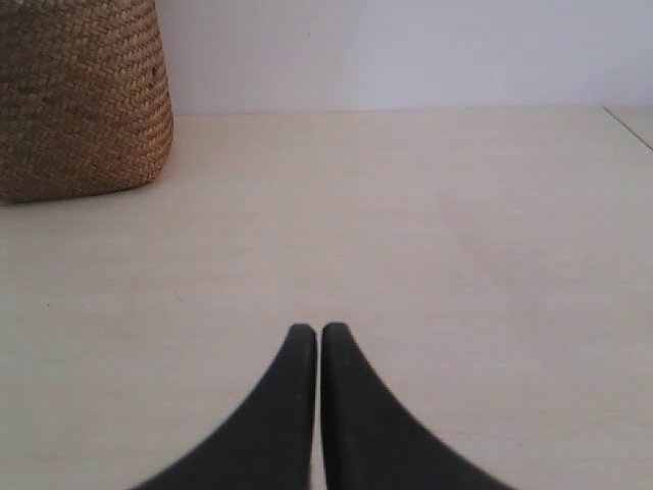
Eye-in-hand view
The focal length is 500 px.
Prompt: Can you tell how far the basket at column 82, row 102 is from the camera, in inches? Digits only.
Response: 17.0

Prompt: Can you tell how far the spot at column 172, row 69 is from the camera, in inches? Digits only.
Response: 24.5

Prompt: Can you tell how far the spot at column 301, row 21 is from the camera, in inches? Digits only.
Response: 23.1

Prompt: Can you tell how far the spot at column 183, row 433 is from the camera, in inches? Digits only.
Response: 11.4

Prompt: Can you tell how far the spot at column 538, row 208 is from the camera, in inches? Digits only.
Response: 18.3

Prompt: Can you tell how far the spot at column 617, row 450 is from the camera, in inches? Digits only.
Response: 10.8

